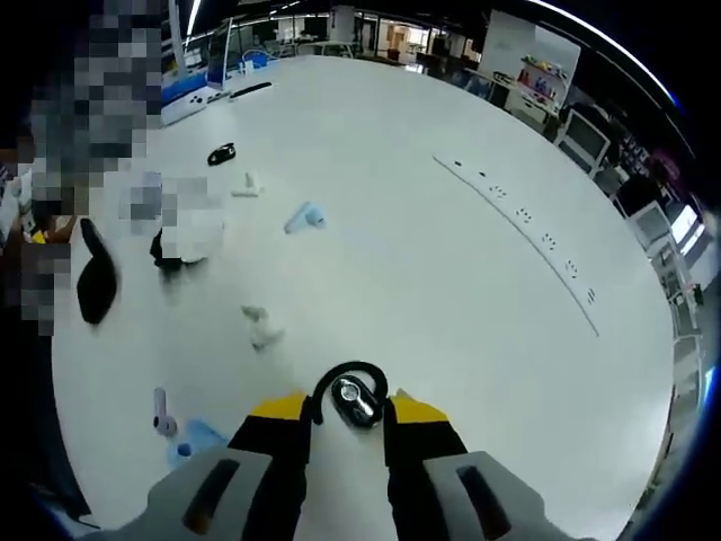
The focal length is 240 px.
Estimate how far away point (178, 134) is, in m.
0.314
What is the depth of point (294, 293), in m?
0.156
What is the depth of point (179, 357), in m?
0.128
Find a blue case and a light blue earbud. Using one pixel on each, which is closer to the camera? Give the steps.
Blue case: pixel (194, 438), depth ~ 9.0 cm
Light blue earbud: pixel (303, 218), depth ~ 18.4 cm
Depths: 9.0 < 18.4
Closer to the camera: blue case
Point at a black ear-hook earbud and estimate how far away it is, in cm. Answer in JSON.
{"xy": [353, 395], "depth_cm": 12.0}
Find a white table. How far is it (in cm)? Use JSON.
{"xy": [452, 292], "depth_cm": 16.1}
